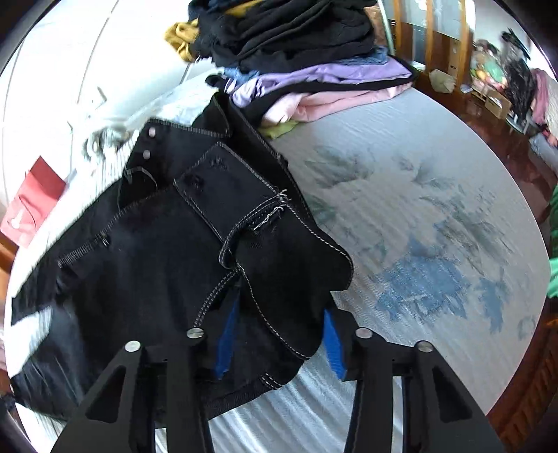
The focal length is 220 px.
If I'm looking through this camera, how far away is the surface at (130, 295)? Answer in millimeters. 135 mm
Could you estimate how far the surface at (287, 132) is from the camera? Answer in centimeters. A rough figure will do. 22 cm
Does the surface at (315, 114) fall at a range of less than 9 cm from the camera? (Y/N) N
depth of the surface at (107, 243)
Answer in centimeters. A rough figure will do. 15 cm
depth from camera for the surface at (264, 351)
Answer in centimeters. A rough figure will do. 11 cm
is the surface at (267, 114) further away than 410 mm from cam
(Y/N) N
